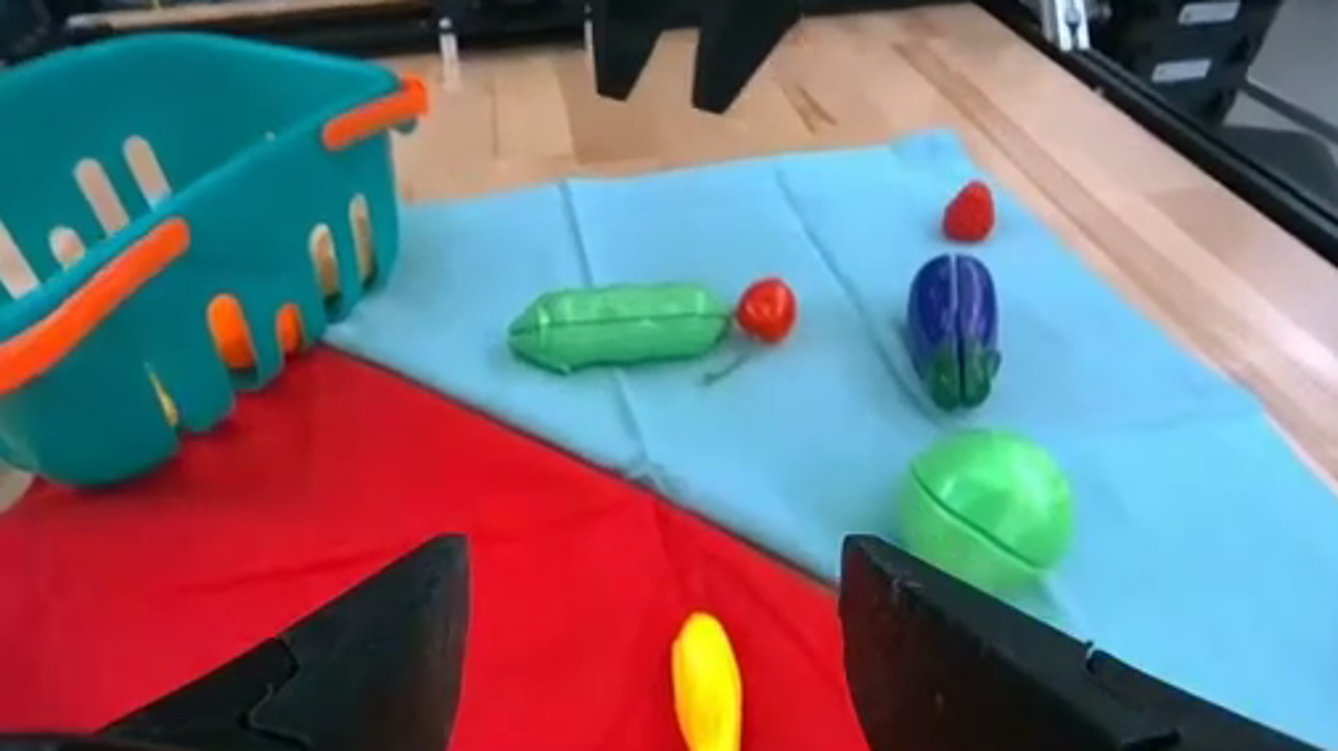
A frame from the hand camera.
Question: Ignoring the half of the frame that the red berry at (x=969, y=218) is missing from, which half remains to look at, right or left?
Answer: Right

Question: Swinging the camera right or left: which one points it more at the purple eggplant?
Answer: Right

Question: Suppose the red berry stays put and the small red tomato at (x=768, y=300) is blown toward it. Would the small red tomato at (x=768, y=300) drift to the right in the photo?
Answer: Yes

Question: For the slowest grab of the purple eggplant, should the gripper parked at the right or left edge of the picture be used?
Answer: Left

